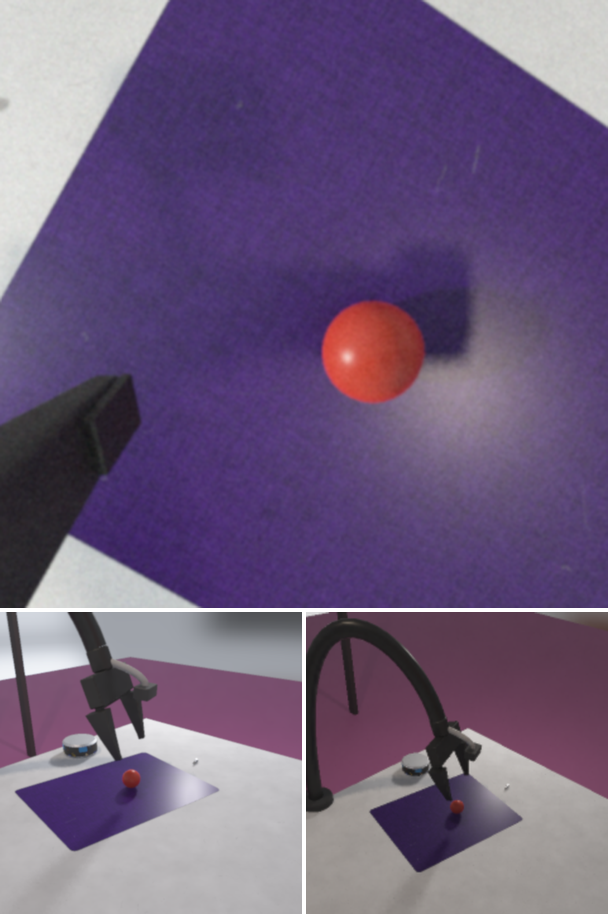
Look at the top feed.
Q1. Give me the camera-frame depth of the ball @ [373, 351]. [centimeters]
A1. 14.9 centimeters

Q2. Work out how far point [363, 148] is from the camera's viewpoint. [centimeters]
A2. 18.1 centimeters

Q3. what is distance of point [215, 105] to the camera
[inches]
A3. 7.3 inches

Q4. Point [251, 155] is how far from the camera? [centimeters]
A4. 18.6 centimeters

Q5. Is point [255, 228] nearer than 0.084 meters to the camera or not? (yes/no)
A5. no

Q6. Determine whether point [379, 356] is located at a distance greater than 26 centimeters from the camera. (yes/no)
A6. no

